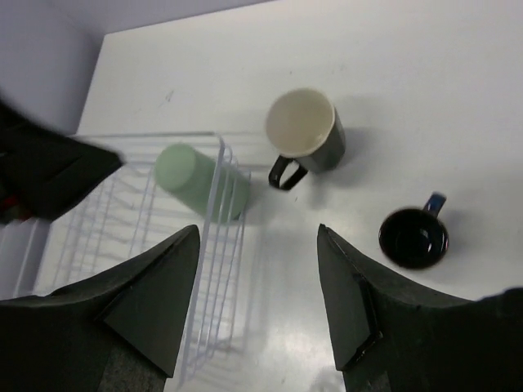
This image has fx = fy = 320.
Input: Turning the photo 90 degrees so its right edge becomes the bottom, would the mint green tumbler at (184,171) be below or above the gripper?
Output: above
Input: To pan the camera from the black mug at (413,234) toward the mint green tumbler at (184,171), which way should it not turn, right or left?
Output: right
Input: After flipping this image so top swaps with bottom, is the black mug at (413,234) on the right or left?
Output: right
